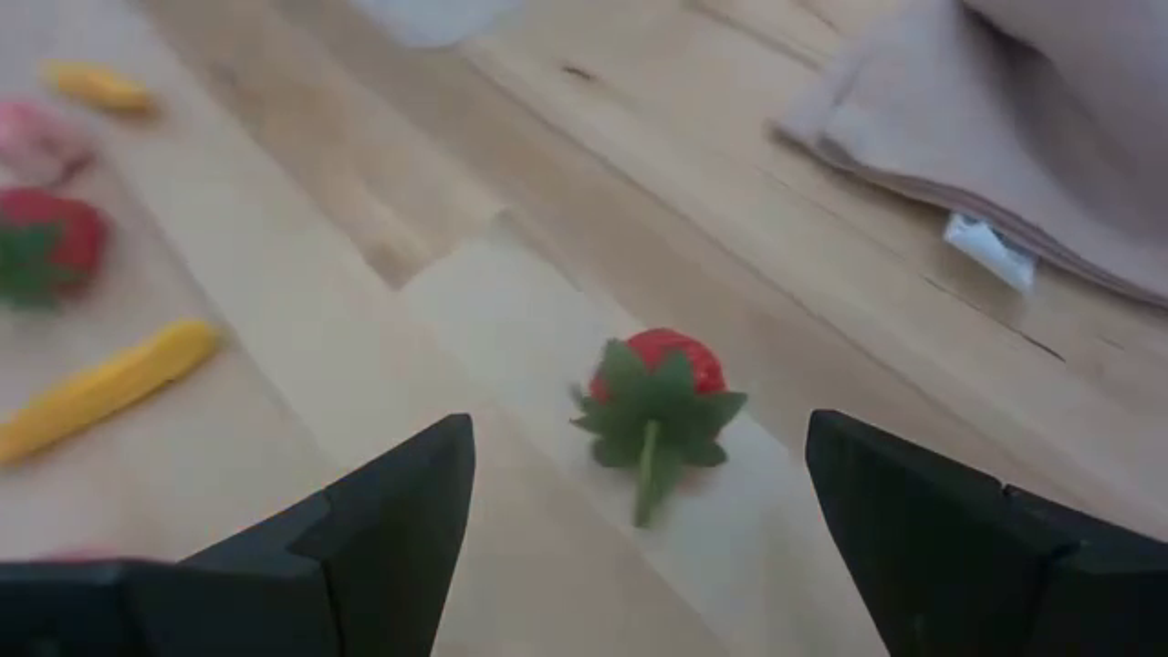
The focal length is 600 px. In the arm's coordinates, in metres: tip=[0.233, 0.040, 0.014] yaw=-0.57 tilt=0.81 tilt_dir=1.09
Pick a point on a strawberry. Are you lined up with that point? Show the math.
Strawberry: pixel (659, 404)
Going straight down, the gripper lands at: (644, 468)
Gap right in the image ≈ 0.004 m
Gap up in the image ≈ 0.011 m
Image right, in the arm's axes = (cos(yaw), sin(yaw)) = (cos(-0.57), sin(-0.57)) = (0.842, -0.540)
Image up, in the arm's axes = (-sin(yaw), cos(yaw)) = (0.540, 0.842)
Move = gap right × image right + gap up × image up = 0.004 × (0.842, -0.540) + 0.011 × (0.540, 0.842) = (0.009, 0.007) m
Goal = tip + move = (0.233, 0.040) + (0.009, 0.007) = (0.242, 0.047) m
Distance to move = √(0.009² + 0.007²) = 0.011 m
Lined up (within 0.02 m)? 0.011 < 0.02, so yes
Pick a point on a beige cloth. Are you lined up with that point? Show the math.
Beige cloth: pixel (1008, 126)
Going straight down, the gripper lands at: (644, 468)
Gap right in the image ≈ 0.107 m
Gap up in the image ≈ 0.095 m
Image right, in the arm's axes = (cos(yaw), sin(yaw)) = (cos(-0.57), sin(-0.57)) = (0.842, -0.540)
Image up, in the arm's axes = (-sin(yaw), cos(yaw)) = (0.540, 0.842)
Move = gap right × image right + gap up × image up = 0.107 × (0.842, -0.540) + 0.095 × (0.540, 0.842) = (0.141, 0.022) m
Goal = tip + move = (0.233, 0.040) + (0.141, 0.022) = (0.374, 0.062) m
Distance to move = √(0.141² + 0.022²) = 0.143 m
Lined up (within 0.02 m)? 0.143 ≥ 0.02, so no
